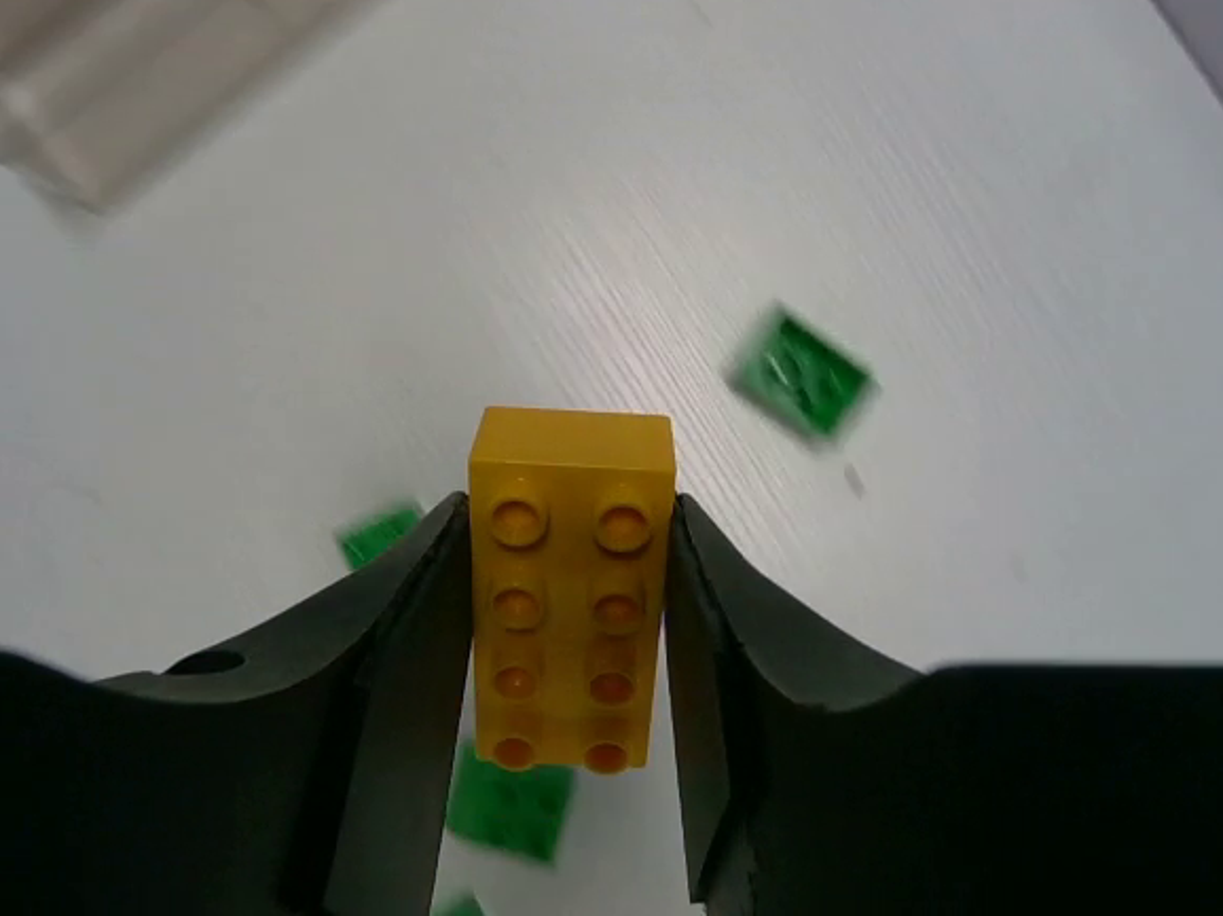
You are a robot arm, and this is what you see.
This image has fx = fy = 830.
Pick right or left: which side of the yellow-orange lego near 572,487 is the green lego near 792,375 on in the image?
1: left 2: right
2: right
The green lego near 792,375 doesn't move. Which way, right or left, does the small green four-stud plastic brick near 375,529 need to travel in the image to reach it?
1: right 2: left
1: right
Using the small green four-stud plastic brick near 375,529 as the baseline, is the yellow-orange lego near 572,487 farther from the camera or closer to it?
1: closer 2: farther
1: closer
